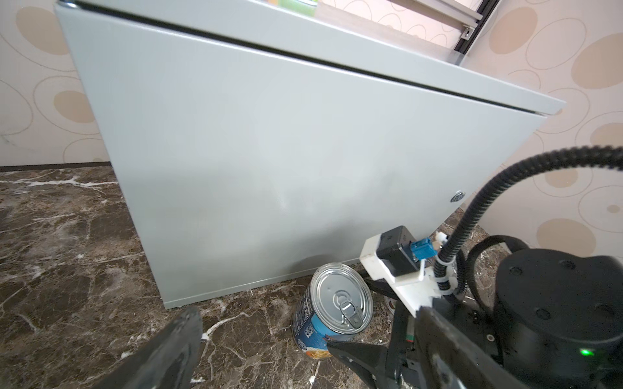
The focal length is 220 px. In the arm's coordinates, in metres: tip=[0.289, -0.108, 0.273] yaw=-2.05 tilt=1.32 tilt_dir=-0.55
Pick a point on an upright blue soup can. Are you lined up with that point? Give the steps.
Upright blue soup can: at (340, 300)
Going straight down, the gripper lands: below the picture
Offset right in the picture ≈ 0.084 m
Offset up in the picture ≈ 0.084 m
Picture right, in the arm's axes = (cos(yaw), sin(yaw)) = (cos(-2.05), sin(-2.05)) = (-0.461, -0.887)
Picture up, in the arm's axes = (-sin(yaw), cos(yaw)) = (0.887, -0.461)
Move = offset right × picture right + offset up × picture up = 0.084 × (-0.461, -0.887) + 0.084 × (0.887, -0.461) = (0.036, -0.113) m
Goal = tip + move = (0.289, -0.108) + (0.036, -0.113) = (0.325, -0.221) m
Distance to move = √(0.036² + (-0.113)²) = 0.119 m
Lined up (within 0.02 m)? 0.119 ≥ 0.02, so no
